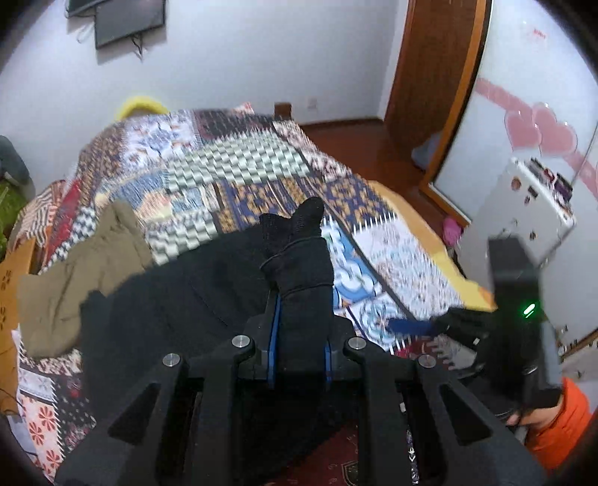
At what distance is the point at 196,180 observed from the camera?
1.126ft

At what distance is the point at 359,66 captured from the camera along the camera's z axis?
152.2cm

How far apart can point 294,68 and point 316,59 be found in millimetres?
200

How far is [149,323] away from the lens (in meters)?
0.157

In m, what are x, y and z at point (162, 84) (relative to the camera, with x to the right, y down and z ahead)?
(-0.800, -0.907, 0.921)

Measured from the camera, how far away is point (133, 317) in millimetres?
163

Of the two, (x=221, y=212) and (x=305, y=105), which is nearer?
(x=221, y=212)

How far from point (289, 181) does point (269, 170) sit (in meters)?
0.048

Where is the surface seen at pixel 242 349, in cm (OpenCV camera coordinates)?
(-2.0, 3.7, 7.1)

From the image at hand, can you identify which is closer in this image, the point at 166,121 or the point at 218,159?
the point at 218,159

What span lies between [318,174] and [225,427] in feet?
1.415

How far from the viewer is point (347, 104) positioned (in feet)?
5.911

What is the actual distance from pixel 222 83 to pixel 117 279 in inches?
56.08

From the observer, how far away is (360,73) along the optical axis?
158.9 cm

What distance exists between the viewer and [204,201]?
0.329m

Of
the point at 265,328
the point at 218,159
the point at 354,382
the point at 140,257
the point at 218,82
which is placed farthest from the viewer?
the point at 218,82

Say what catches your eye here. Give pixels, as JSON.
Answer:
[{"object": "orange sleeve", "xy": [561, 422]}, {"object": "green indicator light", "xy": [528, 309]}]

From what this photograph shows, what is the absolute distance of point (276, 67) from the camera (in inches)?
48.64
